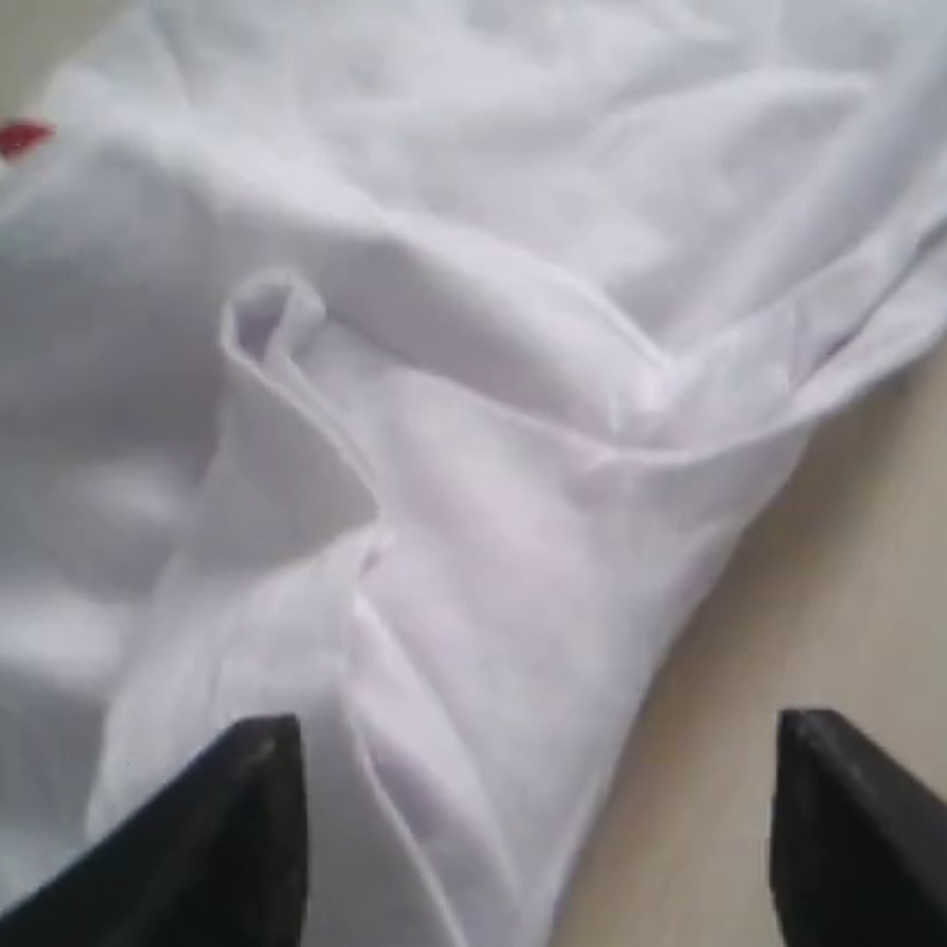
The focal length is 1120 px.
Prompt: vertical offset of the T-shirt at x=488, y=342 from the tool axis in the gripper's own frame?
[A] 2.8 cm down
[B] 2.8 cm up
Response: [B] 2.8 cm up

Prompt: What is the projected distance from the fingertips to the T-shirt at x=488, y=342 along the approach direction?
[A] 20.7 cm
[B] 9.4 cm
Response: [B] 9.4 cm

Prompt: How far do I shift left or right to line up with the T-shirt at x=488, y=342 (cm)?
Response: 0.8 cm to the left

